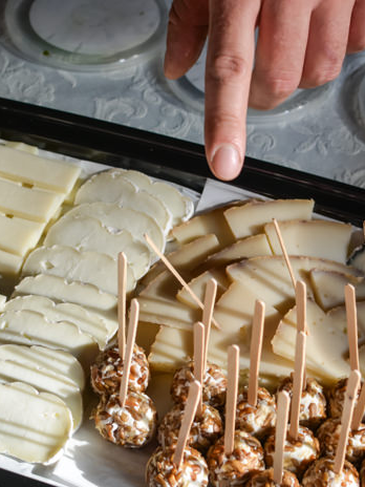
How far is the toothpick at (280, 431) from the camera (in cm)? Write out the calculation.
Edges: (284, 391), (275, 483)
Actual size ≈ 4.6 cm
Size in pixels = √((284 − 275)² + (483 − 391)²) = 92 px
Focal length ≈ 1360 px
Distance from the camera = focal length × actual size ÷ size in pixels = 1360 × 4.6 ÷ 92 = 68.0 cm
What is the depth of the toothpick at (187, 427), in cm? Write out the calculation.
Edges: (198, 381), (176, 468)
Actual size ≈ 4.4 cm
Size in pixels = √((198 − 176)² + (468 − 381)²) = 90 px
Distance from the camera = focal length × actual size ÷ size in pixels = 1360 × 4.4 ÷ 90 = 66.5 cm
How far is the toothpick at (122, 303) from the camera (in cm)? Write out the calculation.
Edges: (122, 251), (122, 354)
Actual size ≈ 5.5 cm
Size in pixels = 354 − 251 = 103 px
Distance from the camera = focal length × actual size ÷ size in pixels = 1360 × 5.5 ÷ 103 = 72.6 cm
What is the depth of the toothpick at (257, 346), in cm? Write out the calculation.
Edges: (260, 301), (251, 405)
Actual size ≈ 5.4 cm
Size in pixels = √((260 − 251)² + (405 − 301)²) = 104 px
Distance from the camera = focal length × actual size ÷ size in pixels = 1360 × 5.4 ÷ 104 = 70.6 cm
